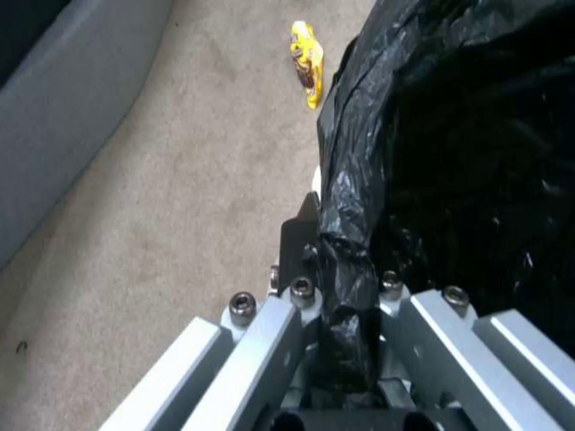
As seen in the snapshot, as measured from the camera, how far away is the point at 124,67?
0.651m

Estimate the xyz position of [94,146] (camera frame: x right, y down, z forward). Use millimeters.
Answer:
(-417, -118, 630)

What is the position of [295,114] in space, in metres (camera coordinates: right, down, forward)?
(0.018, -0.166, 0.618)

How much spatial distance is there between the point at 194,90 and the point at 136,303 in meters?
0.401

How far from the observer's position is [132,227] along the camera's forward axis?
21.56 inches

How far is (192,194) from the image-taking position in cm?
56.1

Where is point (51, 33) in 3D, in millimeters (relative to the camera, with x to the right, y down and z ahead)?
(-406, -240, 498)

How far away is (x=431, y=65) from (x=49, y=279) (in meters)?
0.645

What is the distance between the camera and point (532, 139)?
0.537 feet

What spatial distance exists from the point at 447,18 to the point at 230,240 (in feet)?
1.414

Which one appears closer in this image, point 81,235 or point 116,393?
point 116,393

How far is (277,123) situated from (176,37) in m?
0.413

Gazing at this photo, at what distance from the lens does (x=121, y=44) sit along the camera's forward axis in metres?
0.637

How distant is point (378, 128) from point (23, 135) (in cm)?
61.6

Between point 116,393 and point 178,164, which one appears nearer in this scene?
point 116,393

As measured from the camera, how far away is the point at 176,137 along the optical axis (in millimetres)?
636

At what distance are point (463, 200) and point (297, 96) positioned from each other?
0.503 meters

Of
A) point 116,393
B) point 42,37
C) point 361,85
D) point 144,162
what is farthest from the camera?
point 144,162

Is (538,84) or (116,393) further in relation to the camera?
(116,393)

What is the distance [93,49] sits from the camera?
56.7cm

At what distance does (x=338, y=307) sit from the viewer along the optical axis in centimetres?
10.1

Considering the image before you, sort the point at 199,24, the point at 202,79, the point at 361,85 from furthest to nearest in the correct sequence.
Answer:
1. the point at 199,24
2. the point at 202,79
3. the point at 361,85

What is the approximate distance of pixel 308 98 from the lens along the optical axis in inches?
24.78
